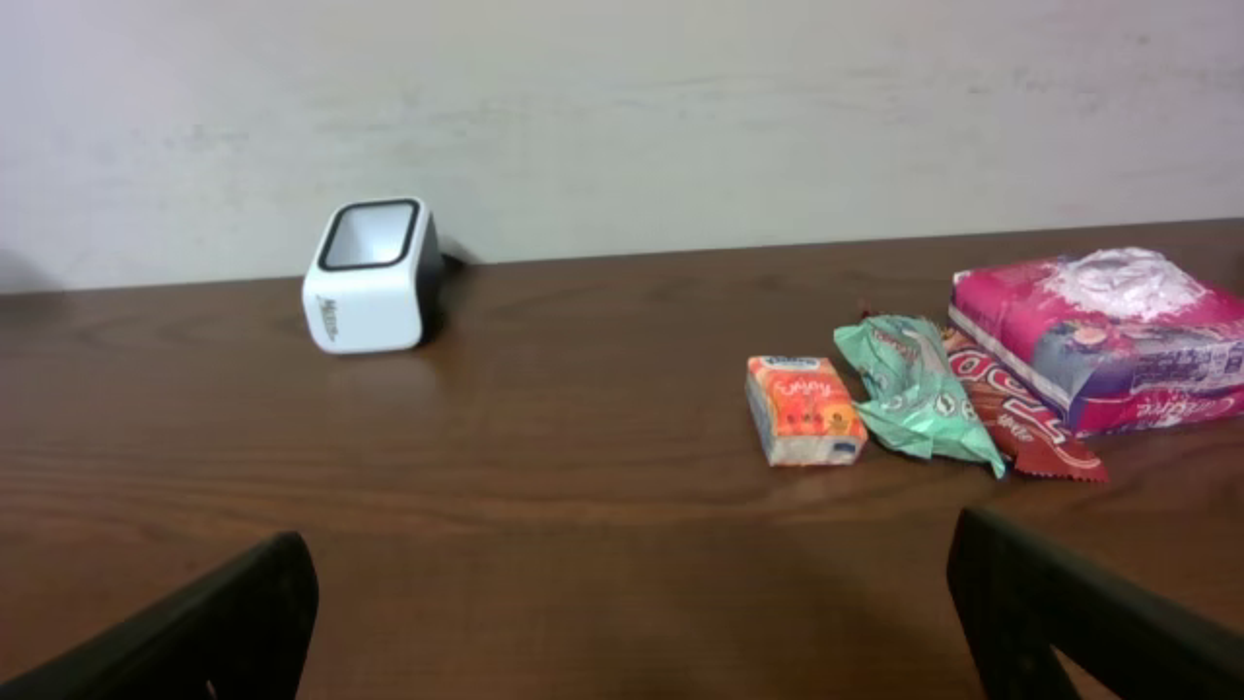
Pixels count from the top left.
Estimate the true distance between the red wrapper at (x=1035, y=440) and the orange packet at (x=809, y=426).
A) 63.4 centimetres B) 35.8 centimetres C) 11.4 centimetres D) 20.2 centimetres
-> C
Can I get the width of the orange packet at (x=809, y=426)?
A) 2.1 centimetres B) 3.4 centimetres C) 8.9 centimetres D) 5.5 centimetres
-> D
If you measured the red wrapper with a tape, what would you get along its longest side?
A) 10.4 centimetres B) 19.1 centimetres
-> A
